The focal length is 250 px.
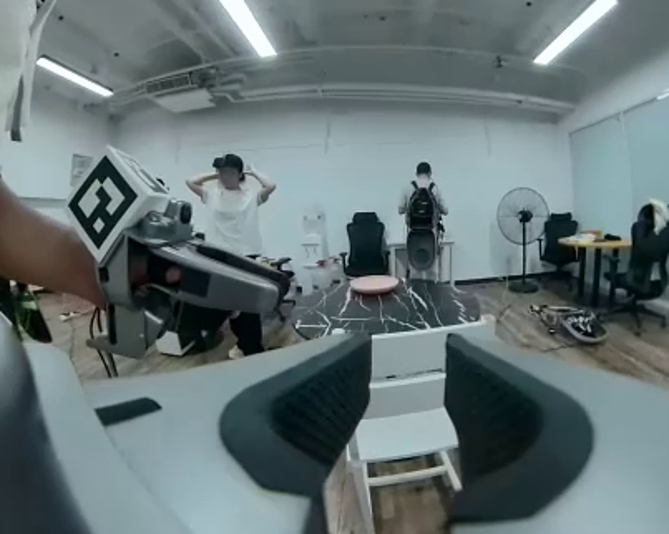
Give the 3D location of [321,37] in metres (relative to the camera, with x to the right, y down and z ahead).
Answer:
(-0.384, -3.064, 2.636)

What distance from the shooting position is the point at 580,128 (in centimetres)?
202.4

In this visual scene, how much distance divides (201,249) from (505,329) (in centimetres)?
240.9

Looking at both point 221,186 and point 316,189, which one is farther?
point 316,189

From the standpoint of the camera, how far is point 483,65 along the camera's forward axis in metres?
2.478

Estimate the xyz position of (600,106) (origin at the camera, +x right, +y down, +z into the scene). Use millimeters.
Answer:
(3232, -1911, 1573)

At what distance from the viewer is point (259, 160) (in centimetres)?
350.6

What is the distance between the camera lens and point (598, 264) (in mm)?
1703

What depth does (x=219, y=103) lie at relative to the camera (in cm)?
340.9

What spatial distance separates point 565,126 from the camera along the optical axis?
91.28 inches

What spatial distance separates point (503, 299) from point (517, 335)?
3.131ft

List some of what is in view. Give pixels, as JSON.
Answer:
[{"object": "chair", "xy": [407, 422]}]

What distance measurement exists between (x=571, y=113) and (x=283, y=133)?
4.343 m

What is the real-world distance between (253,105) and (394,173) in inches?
94.46

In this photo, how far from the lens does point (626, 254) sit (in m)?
1.544

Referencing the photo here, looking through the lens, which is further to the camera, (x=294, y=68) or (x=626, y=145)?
(x=294, y=68)

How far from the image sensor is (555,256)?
254.9 centimetres

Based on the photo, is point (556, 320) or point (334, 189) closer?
point (556, 320)
